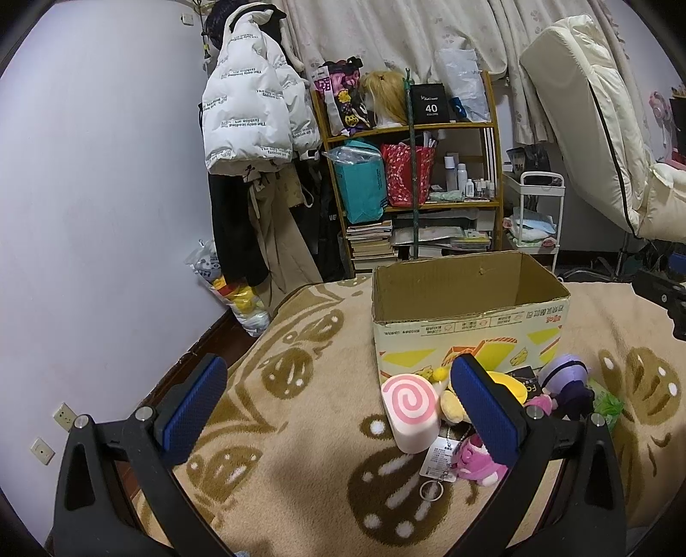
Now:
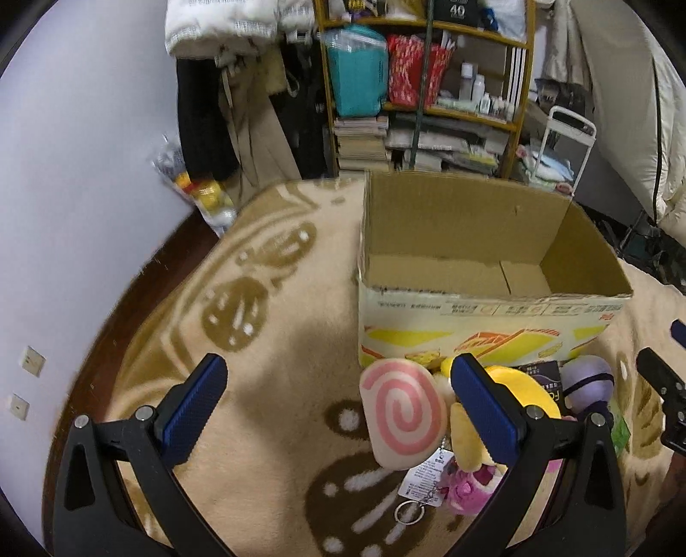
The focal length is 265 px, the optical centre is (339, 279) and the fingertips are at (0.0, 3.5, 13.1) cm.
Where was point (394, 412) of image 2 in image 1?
[404, 401]
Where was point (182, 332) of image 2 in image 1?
[246, 386]
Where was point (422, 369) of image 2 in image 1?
[422, 379]
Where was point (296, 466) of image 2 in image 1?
[340, 463]
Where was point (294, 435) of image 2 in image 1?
[337, 442]
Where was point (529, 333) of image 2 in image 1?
[489, 343]
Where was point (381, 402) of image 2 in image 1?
[395, 398]
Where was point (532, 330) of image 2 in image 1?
[491, 340]
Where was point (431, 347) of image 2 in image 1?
[425, 365]
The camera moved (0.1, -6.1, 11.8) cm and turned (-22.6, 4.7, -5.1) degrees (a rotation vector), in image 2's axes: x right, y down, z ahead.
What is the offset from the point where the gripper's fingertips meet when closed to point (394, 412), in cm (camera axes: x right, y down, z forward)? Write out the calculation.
In image 1: (404, 401)
Lens distortion: noticeable, but triangulation still works here
Corrected for the turn = (404, 401) rotated by (22.6, -4.7, 5.1) degrees = (371, 292)
Disparity in y = 292 - 412 = -120 px
Pixels from centre = 292 - 279 = 13 px
Depth = (focal length × move down - pixels from centre × move ahead) / disparity = (265 × (-6.1) - 13 × 11.8) / (-120) = (-1616.5 - 153.4) / (-120) = -1769.9 / (-120) = 14.7 cm
Right of the camera ≈ 3.5 cm
Down from the camera ≈ 8.2 cm
Offset = (right, down, depth) - fingertips = (3.5, 8.2, 14.7) - (0.0, 3.5, 13.1) = (3.5, 4.7, 1.6) cm
Between the fingers? no
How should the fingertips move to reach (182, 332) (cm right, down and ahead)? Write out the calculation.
In image 1: (246, 386)
Lens distortion: too large to triangulate
Depth by eye ≈ 26.2 cm
Right of the camera ≈ -18.2 cm
Down from the camera ≈ 6.1 cm
Offset = (right, down, depth) - fingertips = (-18.2, 6.1, 26.2) - (0.0, 3.5, 13.1) = (-18.2, 2.6, 13.1) cm
Between the fingers? no
